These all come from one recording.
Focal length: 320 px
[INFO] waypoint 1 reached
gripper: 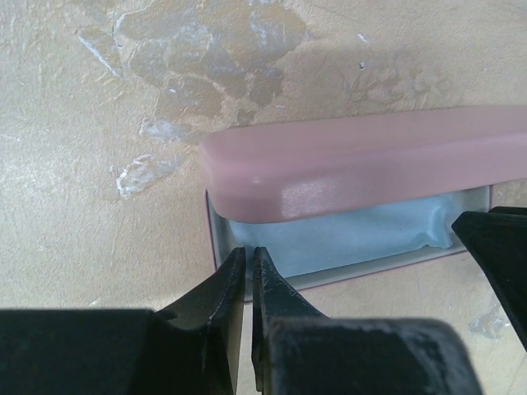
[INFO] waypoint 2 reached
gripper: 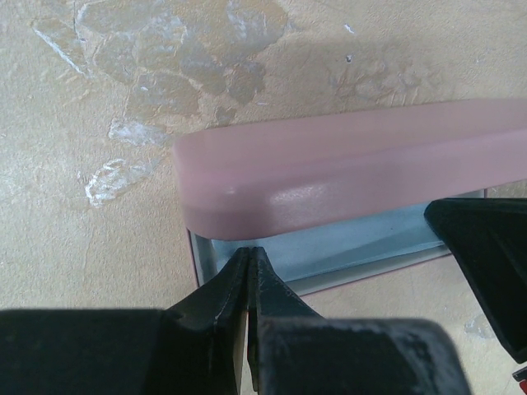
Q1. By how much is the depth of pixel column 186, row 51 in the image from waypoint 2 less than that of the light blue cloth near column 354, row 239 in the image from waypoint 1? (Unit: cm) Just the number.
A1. 4.4

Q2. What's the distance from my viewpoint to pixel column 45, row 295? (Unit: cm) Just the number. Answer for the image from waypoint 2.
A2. 13.2

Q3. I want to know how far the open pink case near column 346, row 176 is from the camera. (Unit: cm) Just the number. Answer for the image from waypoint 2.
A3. 8.8

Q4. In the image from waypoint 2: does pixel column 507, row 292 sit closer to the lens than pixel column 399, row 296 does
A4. Yes

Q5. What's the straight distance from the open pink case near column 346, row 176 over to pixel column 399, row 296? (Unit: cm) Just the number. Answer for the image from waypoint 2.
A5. 13.3

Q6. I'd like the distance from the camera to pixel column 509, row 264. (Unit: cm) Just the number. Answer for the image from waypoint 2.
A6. 13.6

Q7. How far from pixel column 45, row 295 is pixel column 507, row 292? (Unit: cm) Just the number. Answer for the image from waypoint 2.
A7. 19.7

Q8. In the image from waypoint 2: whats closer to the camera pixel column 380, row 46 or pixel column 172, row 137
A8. pixel column 172, row 137

